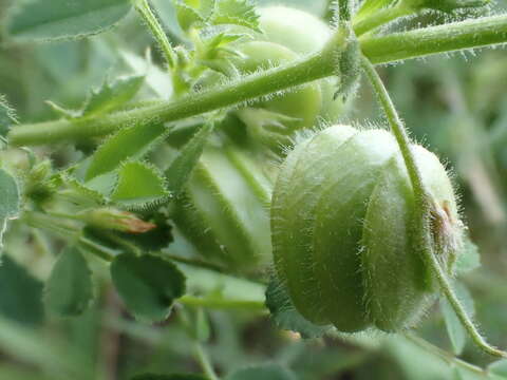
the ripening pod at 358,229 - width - 0.011 metres
